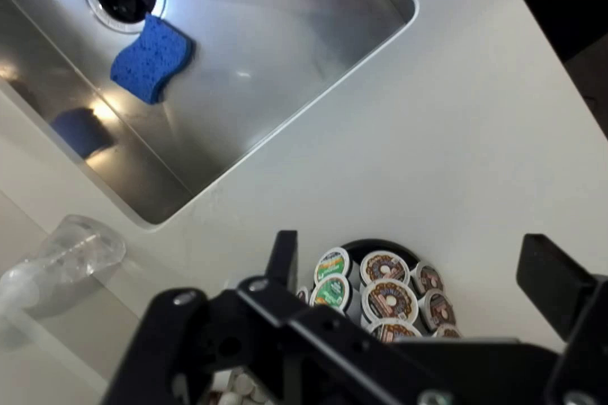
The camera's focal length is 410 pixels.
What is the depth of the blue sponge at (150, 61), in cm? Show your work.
Actual span ≈ 11.4 cm
Opposite edges: (129, 90), (174, 29)
Apparent span = √((174 - 129)² + (90 - 29)²) = 76 px
Depth = focal length · actual span / apparent span = 410 · 11.4 / 76 = 61.5 cm
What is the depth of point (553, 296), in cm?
13.6
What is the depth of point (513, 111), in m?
0.441
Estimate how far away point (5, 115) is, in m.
0.484
